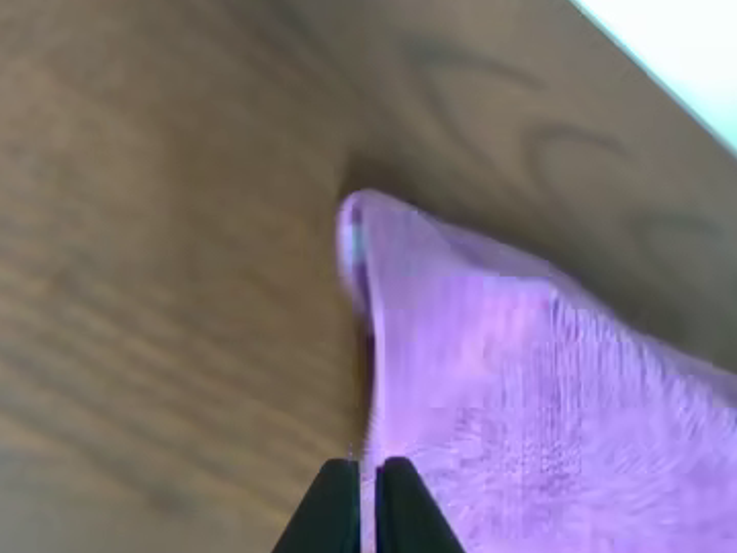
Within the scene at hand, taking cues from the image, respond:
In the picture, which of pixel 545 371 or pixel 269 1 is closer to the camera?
pixel 269 1

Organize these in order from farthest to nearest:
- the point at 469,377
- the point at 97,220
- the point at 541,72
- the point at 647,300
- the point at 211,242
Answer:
the point at 647,300 → the point at 541,72 → the point at 469,377 → the point at 211,242 → the point at 97,220

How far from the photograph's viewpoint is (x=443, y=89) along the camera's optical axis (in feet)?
1.163

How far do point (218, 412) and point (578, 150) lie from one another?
269 mm

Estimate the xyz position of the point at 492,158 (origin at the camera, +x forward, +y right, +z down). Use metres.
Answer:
(0.373, 0.069, -0.066)

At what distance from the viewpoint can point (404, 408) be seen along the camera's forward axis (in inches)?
12.90

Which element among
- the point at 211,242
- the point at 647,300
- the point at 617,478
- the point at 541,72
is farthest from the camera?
the point at 647,300

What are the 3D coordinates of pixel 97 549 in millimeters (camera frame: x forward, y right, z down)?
(260, -106, 107)

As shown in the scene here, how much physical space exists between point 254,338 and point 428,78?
0.165m

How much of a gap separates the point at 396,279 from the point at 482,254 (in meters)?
0.054

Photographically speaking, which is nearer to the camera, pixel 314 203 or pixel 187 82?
pixel 187 82

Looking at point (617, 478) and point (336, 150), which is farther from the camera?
point (617, 478)

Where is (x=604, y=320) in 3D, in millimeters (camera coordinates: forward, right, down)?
(348, 123, 23)

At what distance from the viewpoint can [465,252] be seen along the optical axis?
33.8 cm

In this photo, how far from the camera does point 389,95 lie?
1.102ft

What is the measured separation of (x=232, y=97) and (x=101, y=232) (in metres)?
0.082

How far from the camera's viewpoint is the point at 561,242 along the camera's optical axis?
40.3 centimetres

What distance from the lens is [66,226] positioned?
0.831 ft

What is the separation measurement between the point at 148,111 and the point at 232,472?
0.157 meters

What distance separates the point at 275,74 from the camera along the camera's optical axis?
0.301 metres

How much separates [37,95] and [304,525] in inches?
9.13

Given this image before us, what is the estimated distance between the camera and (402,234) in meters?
0.324

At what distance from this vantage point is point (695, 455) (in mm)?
372
